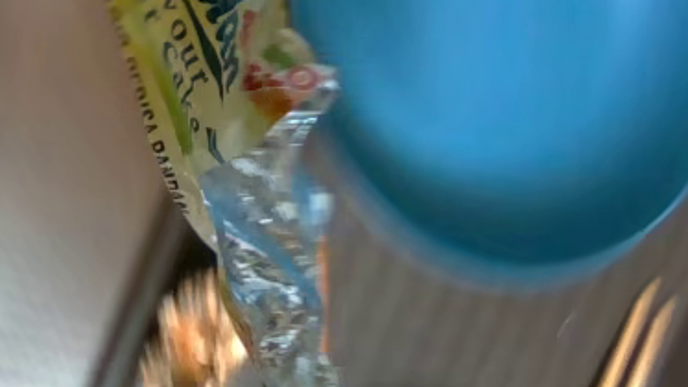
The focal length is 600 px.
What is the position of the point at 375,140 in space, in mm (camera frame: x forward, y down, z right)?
(256, -22, 13)

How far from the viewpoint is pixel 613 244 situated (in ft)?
0.833

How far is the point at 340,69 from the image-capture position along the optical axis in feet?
0.800

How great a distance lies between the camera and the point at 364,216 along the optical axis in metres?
0.262

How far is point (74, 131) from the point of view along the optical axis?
212 mm

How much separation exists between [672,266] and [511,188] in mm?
129

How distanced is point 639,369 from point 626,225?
0.125 metres

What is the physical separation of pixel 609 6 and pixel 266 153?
24.2 cm

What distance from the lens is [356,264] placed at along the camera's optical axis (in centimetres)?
26.4

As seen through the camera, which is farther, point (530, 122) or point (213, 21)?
point (530, 122)

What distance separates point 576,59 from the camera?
288 millimetres

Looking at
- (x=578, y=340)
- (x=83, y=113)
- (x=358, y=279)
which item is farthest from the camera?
(x=578, y=340)

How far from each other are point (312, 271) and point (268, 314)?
11mm

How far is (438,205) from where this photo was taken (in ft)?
0.868

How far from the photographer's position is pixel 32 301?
8.38 inches

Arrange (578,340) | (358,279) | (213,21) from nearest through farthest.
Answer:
(213,21) < (358,279) < (578,340)

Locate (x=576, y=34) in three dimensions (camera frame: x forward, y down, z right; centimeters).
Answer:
(28.7, -7.3, 10.6)

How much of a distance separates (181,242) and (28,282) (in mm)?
58

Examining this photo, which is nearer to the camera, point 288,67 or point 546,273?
point 288,67

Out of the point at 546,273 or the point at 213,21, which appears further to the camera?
the point at 546,273

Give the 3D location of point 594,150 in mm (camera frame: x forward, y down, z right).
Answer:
(284, -20, 114)

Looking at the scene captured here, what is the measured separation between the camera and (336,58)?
243 mm

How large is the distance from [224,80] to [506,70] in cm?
20.6
